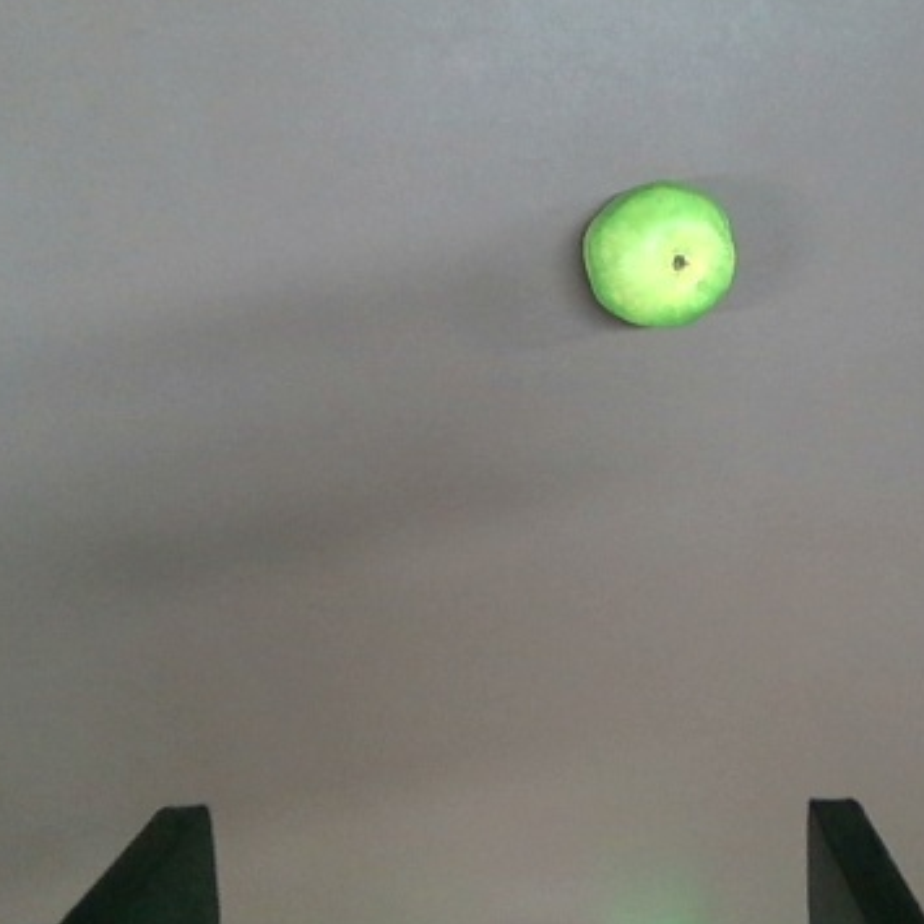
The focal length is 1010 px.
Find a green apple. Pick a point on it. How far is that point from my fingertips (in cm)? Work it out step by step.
Where the fingertips would meet: at (512, 821), depth: about 16.4 cm
Green apple: at (662, 240), depth: about 50.9 cm
Ahead = object depth - fingertip depth = 50.9 - 16.4 = 34.5 cm
Right of the fingertips: about 5.3 cm
Down from the fingertips: about -16.8 cm
Straight-line distance = sqrt(ahead^2 + right^2 + down^2) = sqrt(34.5^2 + 5.3^2 + (-16.8)^2) = 38.7 cm
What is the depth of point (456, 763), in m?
0.666
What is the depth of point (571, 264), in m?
0.572
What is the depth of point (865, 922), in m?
0.117
